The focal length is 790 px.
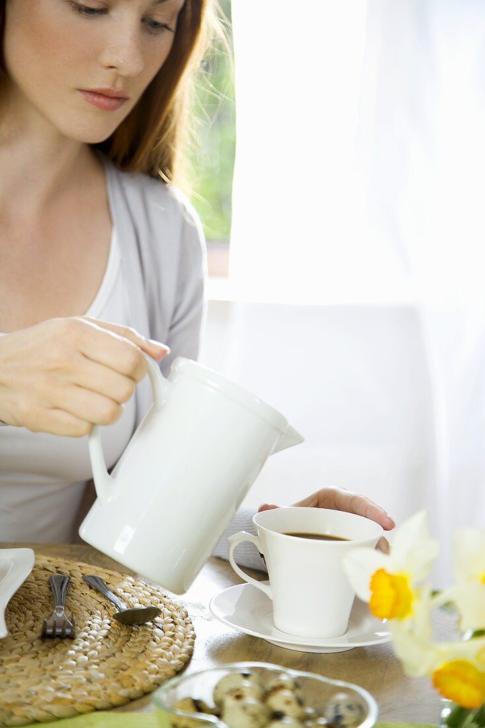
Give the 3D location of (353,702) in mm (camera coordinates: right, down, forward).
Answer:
(63, 192, 449)

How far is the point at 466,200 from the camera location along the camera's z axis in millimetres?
2010

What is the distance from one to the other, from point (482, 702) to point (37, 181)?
1017mm

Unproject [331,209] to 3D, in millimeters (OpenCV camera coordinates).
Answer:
(242, -420, 2146)

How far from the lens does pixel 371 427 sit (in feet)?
7.36

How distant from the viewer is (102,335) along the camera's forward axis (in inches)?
24.9

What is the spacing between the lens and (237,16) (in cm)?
197

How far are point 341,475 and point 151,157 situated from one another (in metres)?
1.22

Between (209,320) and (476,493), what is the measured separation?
3.15 ft

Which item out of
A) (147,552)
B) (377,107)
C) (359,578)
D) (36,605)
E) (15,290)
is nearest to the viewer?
(359,578)

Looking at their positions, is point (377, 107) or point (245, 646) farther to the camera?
point (377, 107)

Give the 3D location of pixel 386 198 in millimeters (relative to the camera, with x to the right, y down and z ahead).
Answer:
(385, -439, 2100)

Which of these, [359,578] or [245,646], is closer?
[359,578]

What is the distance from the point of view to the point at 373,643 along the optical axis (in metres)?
0.67

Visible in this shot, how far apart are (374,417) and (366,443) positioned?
0.08 m

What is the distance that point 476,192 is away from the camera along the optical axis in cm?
200

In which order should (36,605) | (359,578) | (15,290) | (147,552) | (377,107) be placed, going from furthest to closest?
(377,107) → (15,290) → (36,605) → (147,552) → (359,578)

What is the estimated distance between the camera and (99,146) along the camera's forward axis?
4.35 ft

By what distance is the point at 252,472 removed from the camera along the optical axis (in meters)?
0.63

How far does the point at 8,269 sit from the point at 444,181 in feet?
4.17

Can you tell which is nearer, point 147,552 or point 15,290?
point 147,552

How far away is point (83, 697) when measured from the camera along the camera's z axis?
56 centimetres

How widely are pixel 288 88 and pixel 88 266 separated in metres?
1.07
